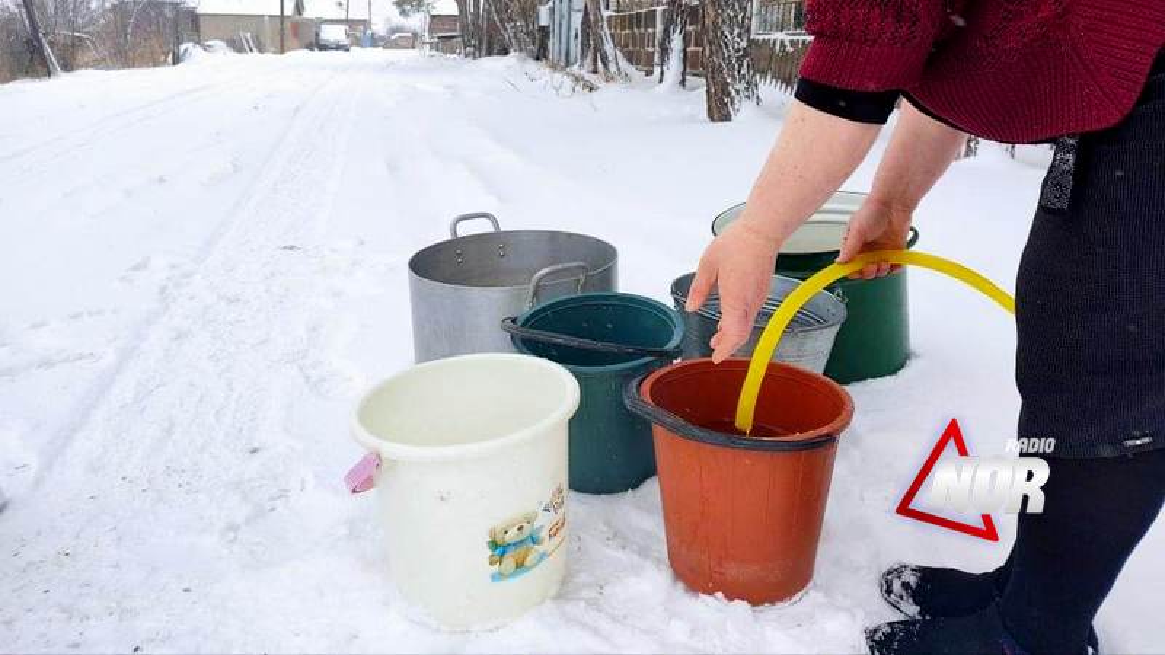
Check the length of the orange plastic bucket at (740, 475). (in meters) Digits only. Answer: 0.31
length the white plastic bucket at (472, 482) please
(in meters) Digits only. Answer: 0.34
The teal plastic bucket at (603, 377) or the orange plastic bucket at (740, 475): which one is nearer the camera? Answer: orange plastic bucket
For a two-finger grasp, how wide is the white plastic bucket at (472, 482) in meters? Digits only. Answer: 0.24
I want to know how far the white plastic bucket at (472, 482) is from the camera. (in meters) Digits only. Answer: 1.24
